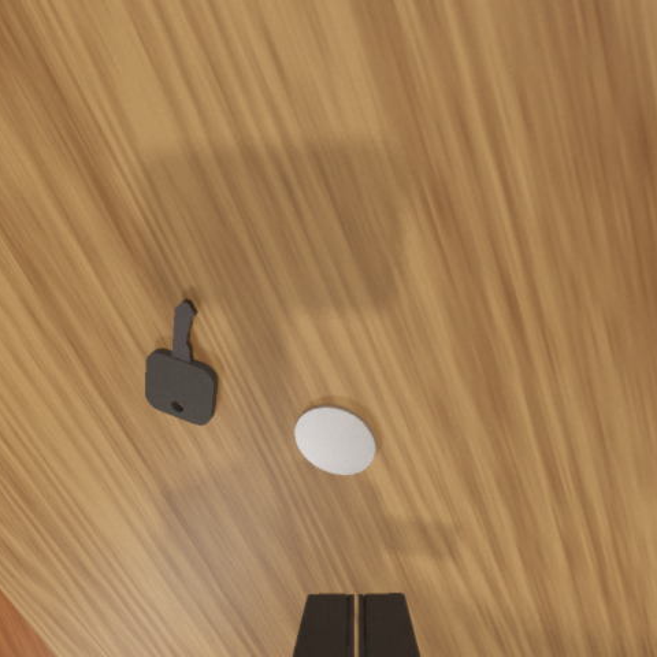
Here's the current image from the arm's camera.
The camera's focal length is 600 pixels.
Relative to the gripper, where exactly is the coin: left/right, above/below, ahead/behind?
0.5 centimetres to the left, 0.9 centimetres up, 6.3 centimetres forward
Measure the sideways offset of the key from the jaws.
5.0 centimetres to the left
where's the spot at (282, 407) from the tool tip, lateral vertical and depth
2.1 centimetres to the left, 1.7 centimetres up, 6.8 centimetres forward
Left of the end effector or right of it, where's the spot at (130, 608)?
Left
How far past the fingertips, in the pointing direction, is the key?
About 7.2 centimetres
Going 22 centimetres along the direction the fingers point: short of the spot at (130, 608) still?
No
